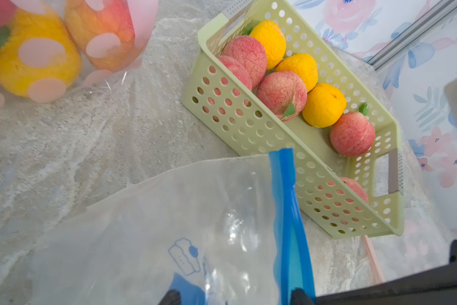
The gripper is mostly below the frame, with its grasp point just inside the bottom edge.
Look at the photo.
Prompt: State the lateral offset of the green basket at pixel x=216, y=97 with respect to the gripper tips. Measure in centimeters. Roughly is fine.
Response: 2 centimeters left

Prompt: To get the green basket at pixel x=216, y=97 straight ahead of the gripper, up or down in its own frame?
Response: up

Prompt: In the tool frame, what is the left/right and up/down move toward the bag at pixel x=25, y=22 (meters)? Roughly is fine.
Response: 0.12 meters left; 0.09 meters up

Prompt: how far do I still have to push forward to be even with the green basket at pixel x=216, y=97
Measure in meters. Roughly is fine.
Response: 0.19 meters

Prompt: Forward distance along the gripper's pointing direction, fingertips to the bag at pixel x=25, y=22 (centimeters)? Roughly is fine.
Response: 9 centimeters

